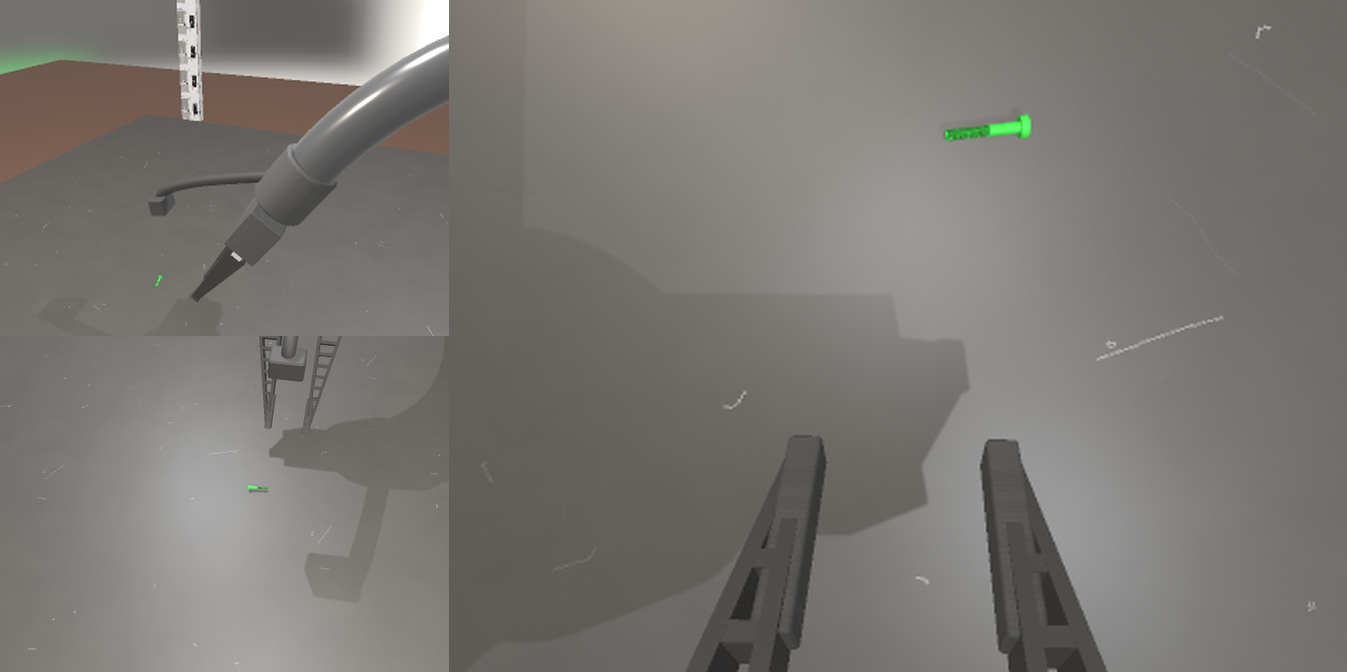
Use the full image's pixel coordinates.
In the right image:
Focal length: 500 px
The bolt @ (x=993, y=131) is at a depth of 0.127 m.
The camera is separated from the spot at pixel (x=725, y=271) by 0.137 m.
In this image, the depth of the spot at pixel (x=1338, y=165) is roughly 0.132 m.
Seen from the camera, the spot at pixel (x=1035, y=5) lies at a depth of 0.126 m.
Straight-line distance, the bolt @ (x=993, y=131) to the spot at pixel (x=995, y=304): 0.046 m.
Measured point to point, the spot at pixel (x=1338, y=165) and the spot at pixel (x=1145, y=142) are 0.054 m apart.
